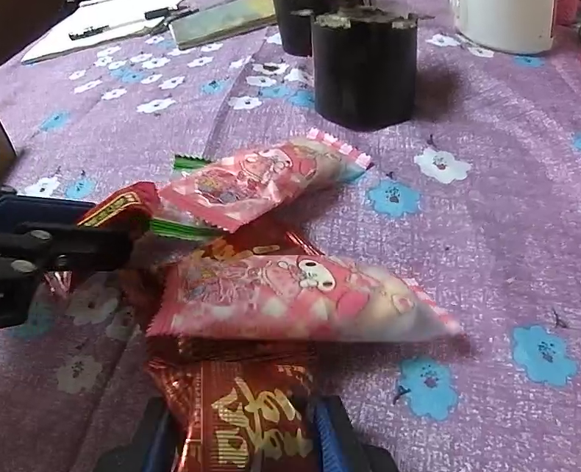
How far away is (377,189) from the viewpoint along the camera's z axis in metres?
0.206

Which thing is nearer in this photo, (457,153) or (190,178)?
(190,178)

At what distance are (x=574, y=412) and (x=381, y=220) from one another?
11.2 cm

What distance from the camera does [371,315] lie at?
125 millimetres

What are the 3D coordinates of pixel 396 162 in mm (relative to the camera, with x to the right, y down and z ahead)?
(52, -37, 218)

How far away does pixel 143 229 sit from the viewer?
0.182m

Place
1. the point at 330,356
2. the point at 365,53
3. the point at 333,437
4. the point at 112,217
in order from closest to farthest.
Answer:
the point at 333,437 < the point at 330,356 < the point at 112,217 < the point at 365,53

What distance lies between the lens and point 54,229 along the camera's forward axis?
151 millimetres

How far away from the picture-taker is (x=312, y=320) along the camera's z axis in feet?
0.391

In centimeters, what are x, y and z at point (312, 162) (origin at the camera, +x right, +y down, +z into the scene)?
(1.0, -3.3, 20.0)

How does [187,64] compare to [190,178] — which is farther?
[187,64]

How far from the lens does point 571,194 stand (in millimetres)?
189

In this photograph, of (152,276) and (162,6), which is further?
(162,6)

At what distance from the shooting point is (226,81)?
0.994 ft

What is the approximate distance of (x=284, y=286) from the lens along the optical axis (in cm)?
12.4

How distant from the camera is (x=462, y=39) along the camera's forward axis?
0.321 meters

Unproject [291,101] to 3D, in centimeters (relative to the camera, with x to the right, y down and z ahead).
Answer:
(0.2, -8.1, 26.6)

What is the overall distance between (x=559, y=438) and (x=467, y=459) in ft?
0.111

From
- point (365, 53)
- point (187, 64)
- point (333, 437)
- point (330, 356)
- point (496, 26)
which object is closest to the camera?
point (333, 437)

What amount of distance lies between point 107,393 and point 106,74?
0.318m

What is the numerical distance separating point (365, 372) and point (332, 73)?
15.4cm

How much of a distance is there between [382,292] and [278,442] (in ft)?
0.177

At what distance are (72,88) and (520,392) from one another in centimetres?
40.2
